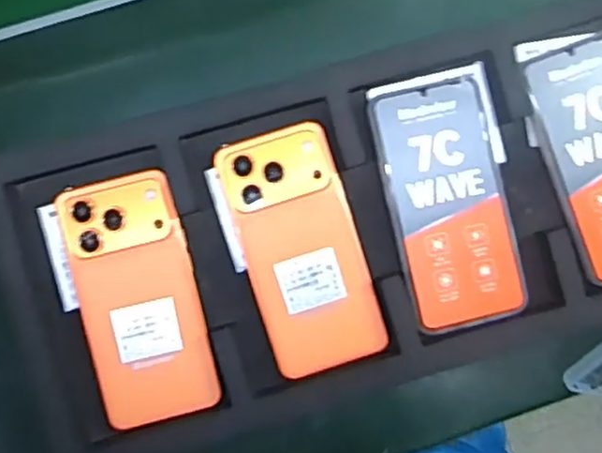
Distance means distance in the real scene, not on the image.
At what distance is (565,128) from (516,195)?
0.188 ft

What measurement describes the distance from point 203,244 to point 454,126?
189 mm

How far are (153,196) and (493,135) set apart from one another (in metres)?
0.24

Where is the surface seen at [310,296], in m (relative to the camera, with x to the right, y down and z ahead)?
(0.007, 0.047, 0.449)

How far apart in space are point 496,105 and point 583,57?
0.07 meters

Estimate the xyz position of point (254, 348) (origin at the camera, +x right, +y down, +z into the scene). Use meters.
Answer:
(-0.031, 0.082, 0.451)

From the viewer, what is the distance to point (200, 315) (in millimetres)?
451

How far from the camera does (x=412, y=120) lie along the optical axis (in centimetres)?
44.2

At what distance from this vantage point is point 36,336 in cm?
47.9

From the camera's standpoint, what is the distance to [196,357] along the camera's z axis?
1.483 ft

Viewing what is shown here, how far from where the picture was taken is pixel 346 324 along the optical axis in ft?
1.47

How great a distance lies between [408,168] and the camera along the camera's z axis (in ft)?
1.46

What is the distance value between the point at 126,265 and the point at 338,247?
5.60 inches

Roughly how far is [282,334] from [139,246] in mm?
113

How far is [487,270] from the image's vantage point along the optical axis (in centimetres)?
44.4

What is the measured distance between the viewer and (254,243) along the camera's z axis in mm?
451

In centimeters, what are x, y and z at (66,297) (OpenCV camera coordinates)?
(-15.8, 4.8, 45.8)

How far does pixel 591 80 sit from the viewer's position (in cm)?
44.2
